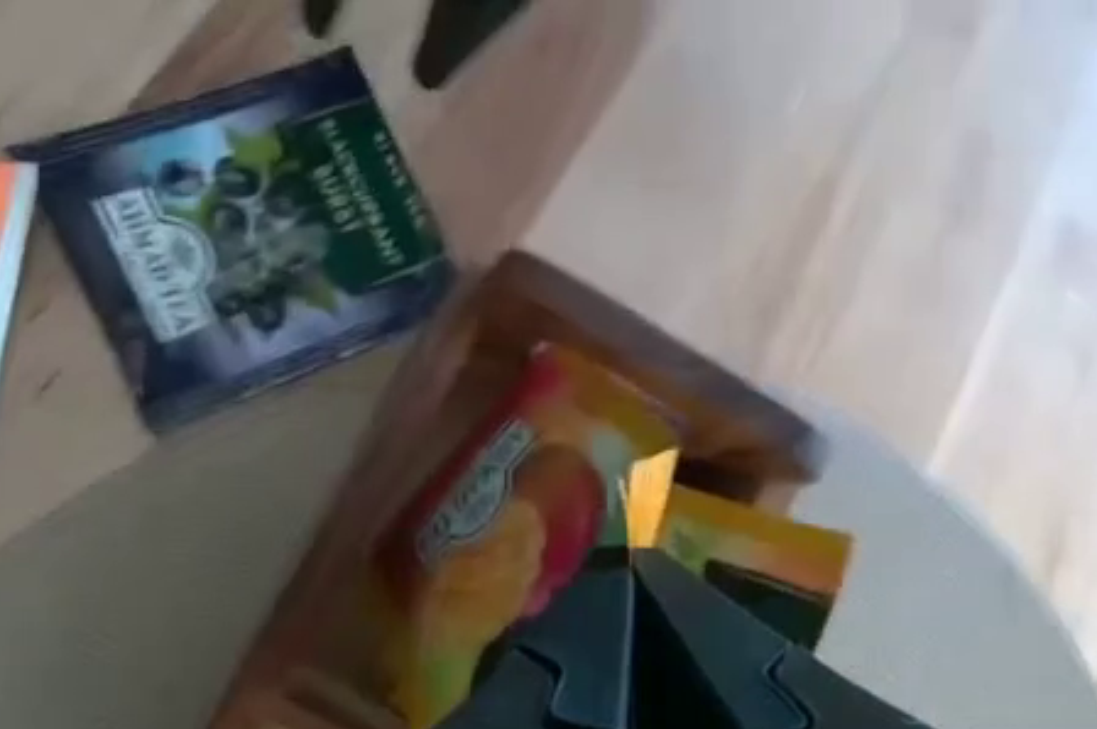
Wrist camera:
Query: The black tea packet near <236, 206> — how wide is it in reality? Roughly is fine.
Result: roughly 74 millimeters
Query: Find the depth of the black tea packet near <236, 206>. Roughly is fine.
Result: Its depth is about 175 millimeters.
